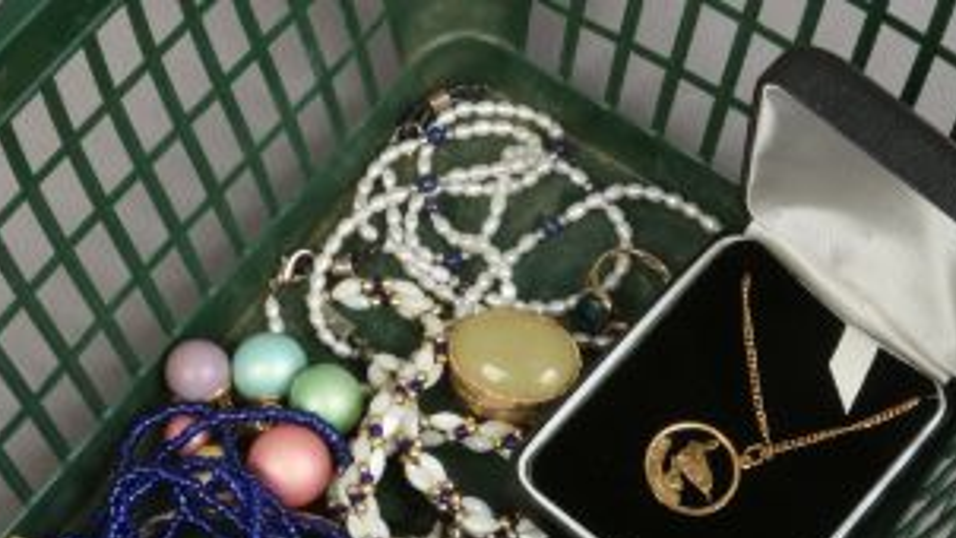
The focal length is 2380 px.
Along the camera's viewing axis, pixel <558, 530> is 21.8 inches out.
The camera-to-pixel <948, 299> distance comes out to 21.3 inches.
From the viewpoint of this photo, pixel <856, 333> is 22.2 inches away.
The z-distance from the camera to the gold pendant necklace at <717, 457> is 22.0 inches.
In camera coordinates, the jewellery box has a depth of 22.3 inches.
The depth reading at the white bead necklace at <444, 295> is 22.8 inches.
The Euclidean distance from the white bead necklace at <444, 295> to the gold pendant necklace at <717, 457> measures 3.1 inches.
